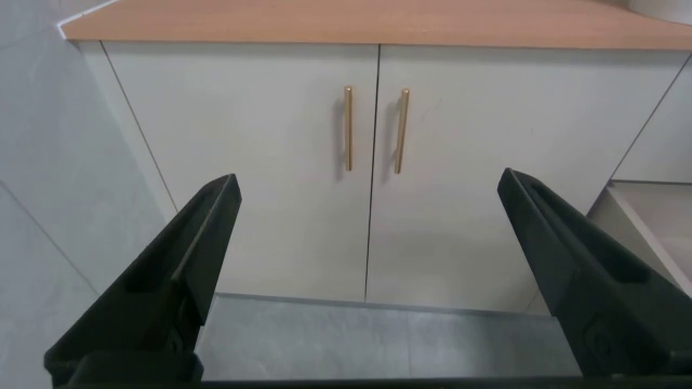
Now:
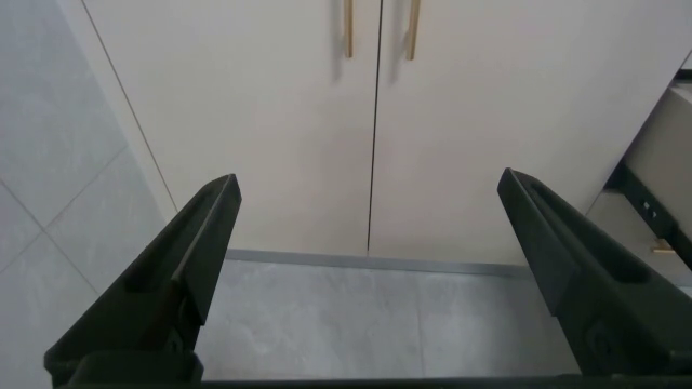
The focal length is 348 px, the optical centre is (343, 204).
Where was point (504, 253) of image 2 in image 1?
[481, 299]
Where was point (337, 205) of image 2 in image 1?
[339, 264]
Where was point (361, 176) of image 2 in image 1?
[359, 244]
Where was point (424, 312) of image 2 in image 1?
[414, 348]
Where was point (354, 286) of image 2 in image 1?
[353, 324]
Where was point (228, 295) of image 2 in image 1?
[244, 333]
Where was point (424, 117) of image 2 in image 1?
[410, 204]
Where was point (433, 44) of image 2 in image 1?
[416, 157]
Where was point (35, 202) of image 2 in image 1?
[100, 286]
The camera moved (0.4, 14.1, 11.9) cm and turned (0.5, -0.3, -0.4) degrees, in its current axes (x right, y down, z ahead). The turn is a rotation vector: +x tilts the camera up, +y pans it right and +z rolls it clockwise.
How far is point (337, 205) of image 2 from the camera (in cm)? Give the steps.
Same point in image 1: (339, 264)
Lens distortion: small
With the camera's turn undone = (339, 264) rotated by (-0.5, 0.3, 0.4) degrees = (340, 267)
Disparity in y = 267 - 205 = 62 px
Pixels from centre = 267 - 204 = 63 px
Depth = (focal length * move down - pixels from centre * move ahead) / disparity = (348 * 14.1 - 63 * 11.9) / 62 = (4906.8 - 749.7) / 62 = 4157.1 / 62 = 67.1 cm
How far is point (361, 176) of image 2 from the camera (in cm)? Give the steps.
Same point in image 1: (359, 244)
Lens distortion: small
With the camera's turn undone = (359, 244) rotated by (-0.5, 0.3, 0.4) degrees = (361, 247)
Disparity in y = 247 - 176 = 71 px
Pixels from centre = 247 - 204 = 43 px
Depth = (focal length * move down - pixels from centre * move ahead) / disparity = (348 * 14.1 - 43 * 11.9) / 71 = (4906.8 - 511.7) / 71 = 4395.1 / 71 = 61.9 cm
